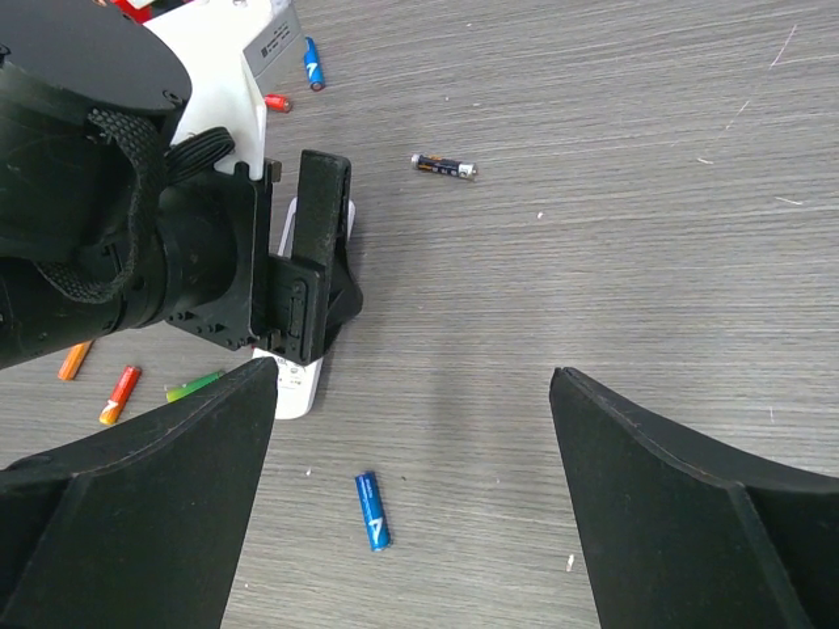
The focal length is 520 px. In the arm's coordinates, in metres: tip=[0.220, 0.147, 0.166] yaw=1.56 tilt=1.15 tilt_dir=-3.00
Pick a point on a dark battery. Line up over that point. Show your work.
Dark battery: pixel (424, 163)
Going straight down, the gripper lands at: (501, 410)
Gap right in the image ≈ -0.043 m
Gap up in the image ≈ 0.156 m
Image right, in the arm's axes = (cos(yaw), sin(yaw)) = (cos(1.56), sin(1.56)) = (0.011, 1.000)
Image up, in the arm's axes = (-sin(yaw), cos(yaw)) = (-1.000, 0.011)
Move = gap right × image right + gap up × image up = -0.043 × (0.011, 1.000) + 0.156 × (-1.000, 0.011) = (-0.156, -0.041) m
Goal = tip + move = (0.220, 0.147) + (-0.156, -0.041) = (0.064, 0.106) m
Length of the move = √((-0.156)² + (-0.041)²) = 0.161 m
Already lined up (within 0.02 m)? 0.161 ≥ 0.02, so no
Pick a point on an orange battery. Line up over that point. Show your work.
Orange battery: pixel (126, 383)
Going straight down, the gripper lands at: (501, 410)
Gap right in the image ≈ -0.260 m
Gap up in the image ≈ 0.020 m
Image right, in the arm's axes = (cos(yaw), sin(yaw)) = (cos(1.56), sin(1.56)) = (0.011, 1.000)
Image up, in the arm's axes = (-sin(yaw), cos(yaw)) = (-1.000, 0.011)
Move = gap right × image right + gap up × image up = -0.260 × (0.011, 1.000) + 0.020 × (-1.000, 0.011) = (-0.023, -0.260) m
Goal = tip + move = (0.220, 0.147) + (-0.023, -0.260) = (0.197, -0.113) m
Length of the move = √((-0.023)² + (-0.260)²) = 0.261 m
Already lined up (within 0.02 m)? 0.261 ≥ 0.02, so no
